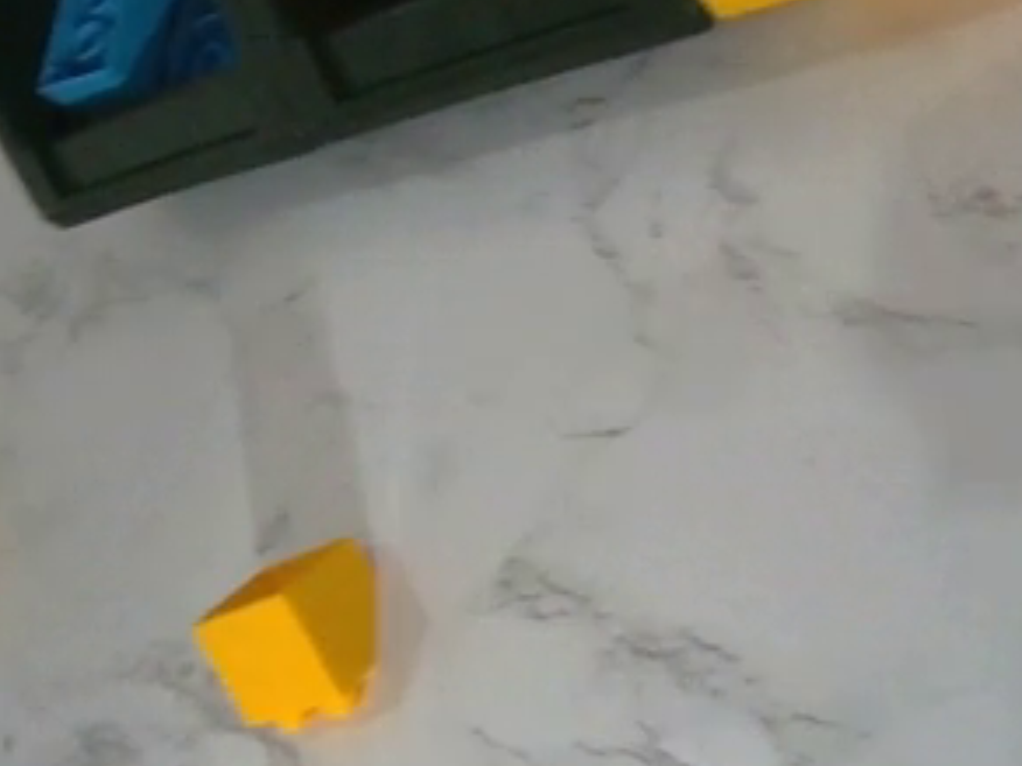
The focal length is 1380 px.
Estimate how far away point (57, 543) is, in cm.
42.5
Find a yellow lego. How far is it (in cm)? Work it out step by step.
Pixel: (285, 638)
Edge pixels: (226, 683), (376, 608)
Size in the image = sqrt((376 - 226)^2 + (683 - 608)^2) = 168 px
Physical size: about 3.9 cm
Depth = focal length * physical size / size in the image = 1380 * 3.9 / 168 = 32.0 cm
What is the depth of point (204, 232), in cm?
43.4
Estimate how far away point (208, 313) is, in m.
0.418
